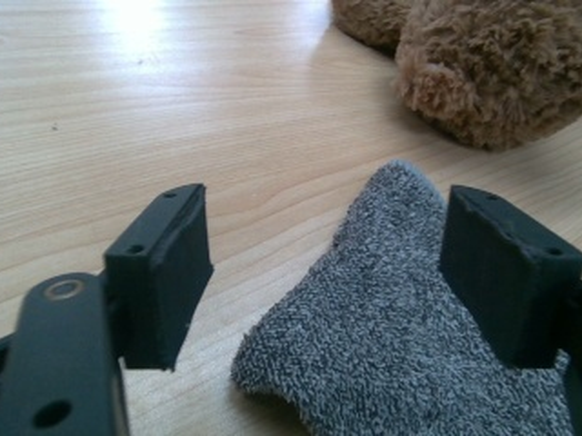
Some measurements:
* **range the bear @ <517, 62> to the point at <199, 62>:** 7.9 inches
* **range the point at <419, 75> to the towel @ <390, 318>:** 6.5 inches
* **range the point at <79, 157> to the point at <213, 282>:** 3.8 inches
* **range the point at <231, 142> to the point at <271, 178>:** 1.3 inches
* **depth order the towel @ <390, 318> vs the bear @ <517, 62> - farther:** The bear
